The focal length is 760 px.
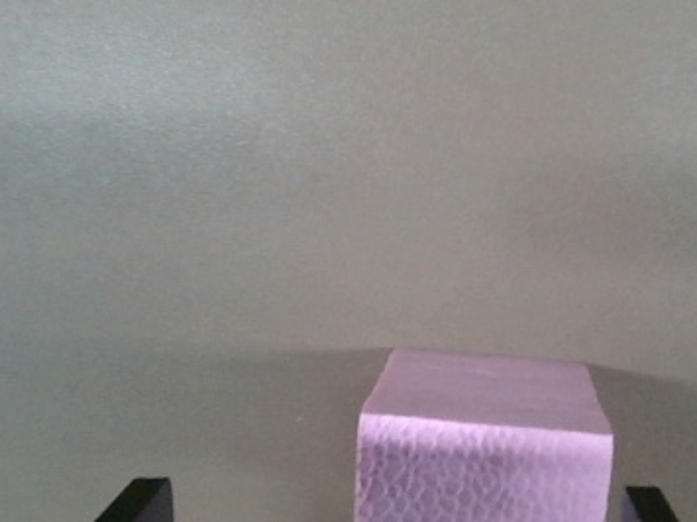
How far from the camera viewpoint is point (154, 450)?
0.860 ft

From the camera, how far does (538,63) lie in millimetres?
218

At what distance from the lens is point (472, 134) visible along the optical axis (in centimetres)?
22.5

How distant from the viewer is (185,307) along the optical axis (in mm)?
252

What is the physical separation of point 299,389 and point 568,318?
0.088m

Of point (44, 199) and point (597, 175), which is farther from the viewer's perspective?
point (44, 199)

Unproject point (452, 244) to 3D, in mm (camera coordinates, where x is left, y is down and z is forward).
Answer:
(-32, -5, 231)

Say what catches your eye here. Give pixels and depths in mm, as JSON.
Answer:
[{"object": "pink block", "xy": [483, 513], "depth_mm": 177}]

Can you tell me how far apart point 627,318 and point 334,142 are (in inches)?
4.10

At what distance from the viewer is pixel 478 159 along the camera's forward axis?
0.740 feet

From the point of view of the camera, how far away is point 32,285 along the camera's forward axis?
262 millimetres

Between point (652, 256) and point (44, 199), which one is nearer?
point (652, 256)

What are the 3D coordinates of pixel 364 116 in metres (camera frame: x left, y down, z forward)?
(-0.005, -0.044, 0.231)

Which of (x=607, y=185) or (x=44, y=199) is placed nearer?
(x=607, y=185)

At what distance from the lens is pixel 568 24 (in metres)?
0.214

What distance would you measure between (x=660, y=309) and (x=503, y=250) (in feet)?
0.166

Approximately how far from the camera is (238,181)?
242mm
